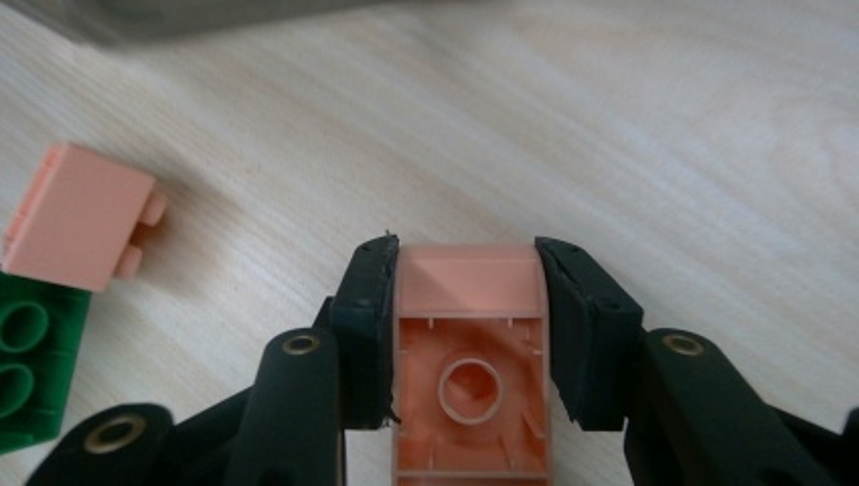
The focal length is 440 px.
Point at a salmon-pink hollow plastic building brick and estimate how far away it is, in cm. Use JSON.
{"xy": [94, 197], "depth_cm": 10.4}
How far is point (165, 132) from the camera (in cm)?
13.9
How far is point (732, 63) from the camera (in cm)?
12.3
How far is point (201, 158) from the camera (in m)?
0.14
